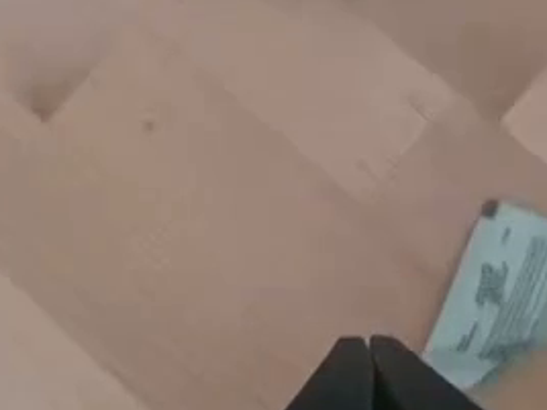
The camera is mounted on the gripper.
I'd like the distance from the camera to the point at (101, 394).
22.2 cm

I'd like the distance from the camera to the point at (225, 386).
21.5 cm

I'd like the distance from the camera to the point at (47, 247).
23.4 cm

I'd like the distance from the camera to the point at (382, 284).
21.1 cm

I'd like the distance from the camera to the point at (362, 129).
22.0 cm

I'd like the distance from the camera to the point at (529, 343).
19.8 cm

